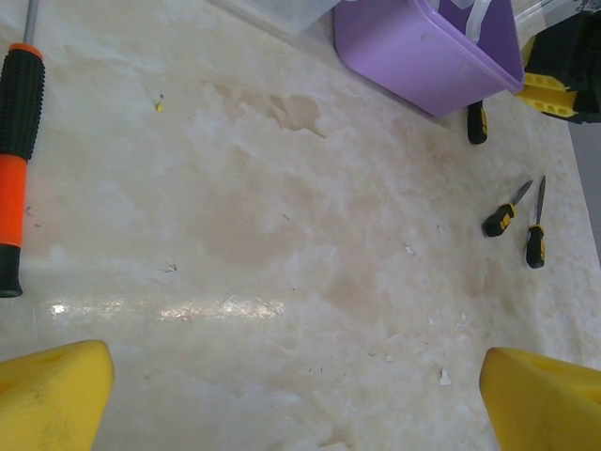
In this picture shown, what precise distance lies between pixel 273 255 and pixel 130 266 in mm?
73

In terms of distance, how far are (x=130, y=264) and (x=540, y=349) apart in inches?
16.05

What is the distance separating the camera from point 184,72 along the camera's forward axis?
190 millimetres

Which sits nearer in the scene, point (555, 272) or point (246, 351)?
point (246, 351)

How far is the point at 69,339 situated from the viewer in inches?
5.38

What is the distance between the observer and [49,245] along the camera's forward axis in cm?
13.9

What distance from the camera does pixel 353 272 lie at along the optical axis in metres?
0.235

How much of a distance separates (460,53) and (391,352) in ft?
0.670

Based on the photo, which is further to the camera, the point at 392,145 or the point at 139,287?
the point at 392,145

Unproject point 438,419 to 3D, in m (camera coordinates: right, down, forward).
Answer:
(0.100, 0.133, 0.256)

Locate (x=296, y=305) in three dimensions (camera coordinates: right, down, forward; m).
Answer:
(0.001, 0.042, 0.202)

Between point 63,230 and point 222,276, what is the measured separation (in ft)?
0.229

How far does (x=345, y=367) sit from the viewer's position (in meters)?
0.215

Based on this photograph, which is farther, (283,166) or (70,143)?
(283,166)

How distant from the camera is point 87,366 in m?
0.084

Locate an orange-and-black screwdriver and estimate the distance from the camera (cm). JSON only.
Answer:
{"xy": [17, 160], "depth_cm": 12.9}

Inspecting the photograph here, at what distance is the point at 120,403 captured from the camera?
5.60 inches

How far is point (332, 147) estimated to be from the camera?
24.7 cm
